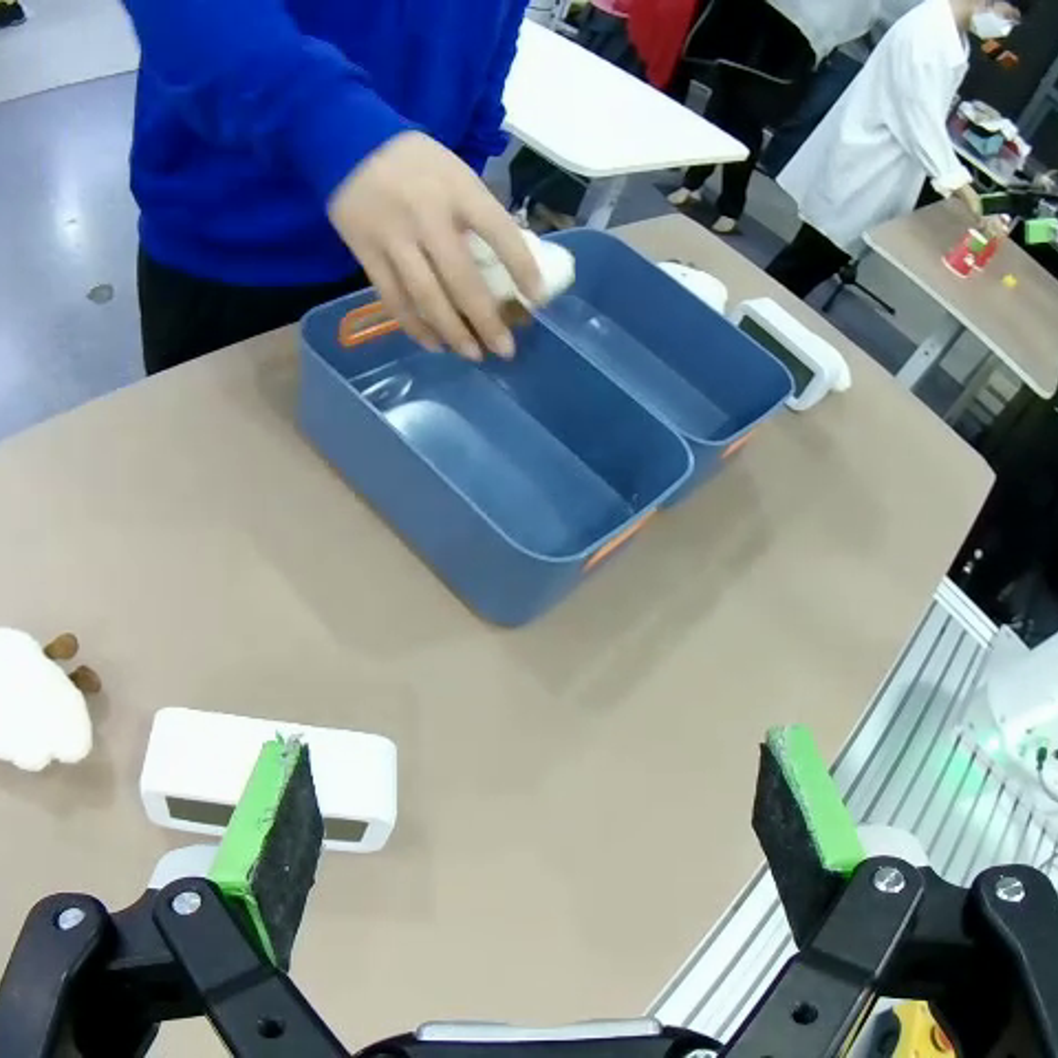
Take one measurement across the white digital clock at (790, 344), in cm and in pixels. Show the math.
Actual span ≈ 13.5 cm
Endpoints: (760, 298), (825, 395)
Apparent span = √((825 - 760)² + (395 - 298)²) = 117 px
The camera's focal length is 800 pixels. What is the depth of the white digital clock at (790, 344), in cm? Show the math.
Distance = focal length · actual span / apparent span = 800 · 13.5 / 117 = 92.3 cm
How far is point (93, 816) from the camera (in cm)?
39.0
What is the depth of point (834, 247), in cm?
203.4
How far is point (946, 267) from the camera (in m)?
1.824
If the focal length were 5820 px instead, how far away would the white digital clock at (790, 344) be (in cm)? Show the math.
Distance = focal length · actual span / apparent span = 5820 · 13.5 / 117 = 671.5 cm
